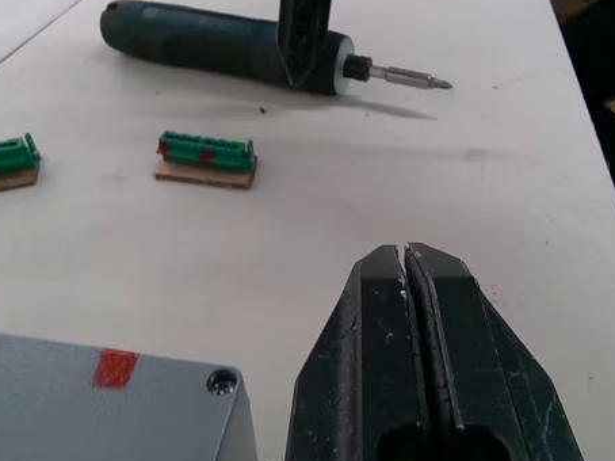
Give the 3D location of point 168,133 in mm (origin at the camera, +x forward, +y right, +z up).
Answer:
(281, -71, 50)

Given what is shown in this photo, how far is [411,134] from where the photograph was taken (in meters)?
0.310

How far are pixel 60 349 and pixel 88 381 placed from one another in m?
0.014

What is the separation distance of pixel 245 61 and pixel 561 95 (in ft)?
0.699

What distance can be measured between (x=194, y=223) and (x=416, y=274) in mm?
192

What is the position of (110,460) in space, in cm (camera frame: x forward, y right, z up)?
(12.4, -4.4, -5.2)

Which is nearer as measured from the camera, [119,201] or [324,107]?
[119,201]

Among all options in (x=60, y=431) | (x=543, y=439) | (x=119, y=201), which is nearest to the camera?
(x=543, y=439)

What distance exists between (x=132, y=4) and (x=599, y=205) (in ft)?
1.039

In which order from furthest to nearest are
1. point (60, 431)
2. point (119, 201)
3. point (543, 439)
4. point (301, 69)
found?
point (301, 69), point (119, 201), point (60, 431), point (543, 439)

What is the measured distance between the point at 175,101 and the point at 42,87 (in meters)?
0.087

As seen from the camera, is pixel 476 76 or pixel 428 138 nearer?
pixel 428 138

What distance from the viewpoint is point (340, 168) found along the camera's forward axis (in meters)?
0.287

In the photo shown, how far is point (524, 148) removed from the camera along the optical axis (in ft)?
0.999

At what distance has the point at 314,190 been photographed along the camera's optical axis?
274 mm

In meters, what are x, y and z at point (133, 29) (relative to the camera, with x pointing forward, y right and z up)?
(0.351, -0.112, 0.131)

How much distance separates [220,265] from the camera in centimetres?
23.8

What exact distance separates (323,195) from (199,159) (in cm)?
6.5

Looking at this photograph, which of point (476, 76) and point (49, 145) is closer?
point (49, 145)

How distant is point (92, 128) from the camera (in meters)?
0.312

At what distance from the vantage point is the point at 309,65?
31.4 centimetres

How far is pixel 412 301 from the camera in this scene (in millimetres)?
74

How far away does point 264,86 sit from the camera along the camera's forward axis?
347 millimetres
